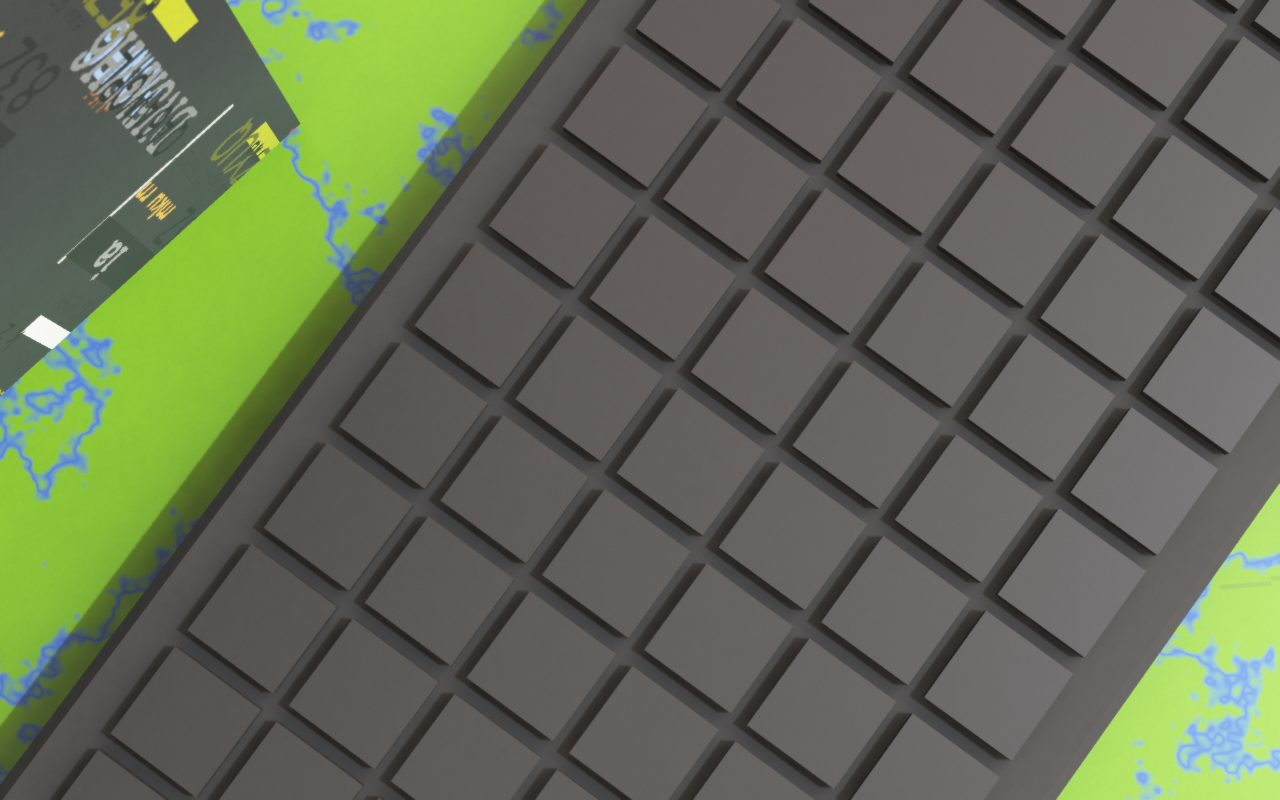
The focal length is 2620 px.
Point (545, 677) is how far from the camera, in cm?
Estimated at 39.2cm.
Point (1197, 122) from point (768, 483), distance, in cm?
Straight line: 8.6cm.
Tell me the distance from the viewpoint to point (1020, 206). Measure in cm.
Maybe 39.9cm.
From this vantage point, how far off is point (1119, 94), in cm?
Depth: 40.4cm.
Estimate the distance between the camera and point (1197, 122). Measure in cm.
Estimated at 40.1cm.
what is distance of point (348, 503) to the camera
Measure in cm.
It's roughly 39.4cm from the lens.
how far between point (545, 677) and point (1020, 206)
Measure in cm.
It comes to 10.2cm.
What is the distance between point (348, 503) and point (739, 558), measured point to point, in cm?
approx 5.9cm
